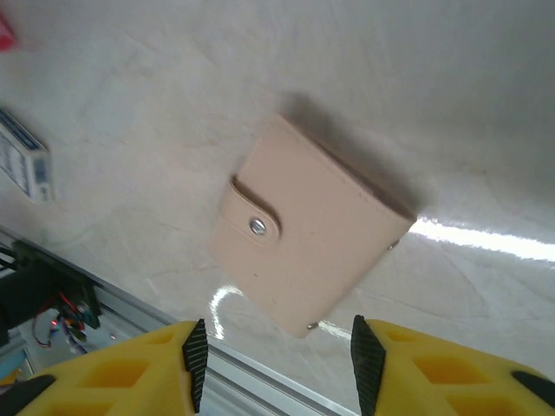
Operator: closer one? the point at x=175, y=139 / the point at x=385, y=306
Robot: The point at x=385, y=306 is nearer.
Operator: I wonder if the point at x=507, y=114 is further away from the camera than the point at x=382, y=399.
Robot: yes
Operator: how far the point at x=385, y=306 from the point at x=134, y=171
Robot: I'd say 19.7 centimetres.
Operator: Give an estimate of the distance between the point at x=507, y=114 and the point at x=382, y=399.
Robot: 10.0 centimetres or so.
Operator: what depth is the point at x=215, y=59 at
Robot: Around 17.5 centimetres.
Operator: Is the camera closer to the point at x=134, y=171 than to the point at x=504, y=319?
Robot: no
